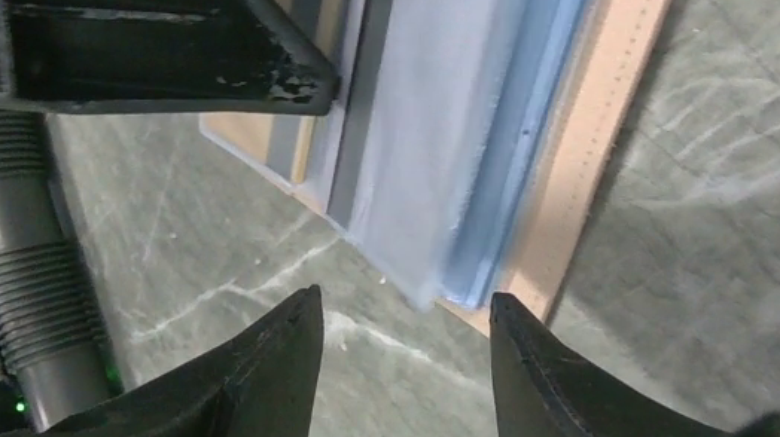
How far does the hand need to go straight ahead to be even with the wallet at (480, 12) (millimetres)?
Approx. 51 millimetres.

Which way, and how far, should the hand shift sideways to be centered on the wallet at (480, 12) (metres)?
Right 0.02 metres.

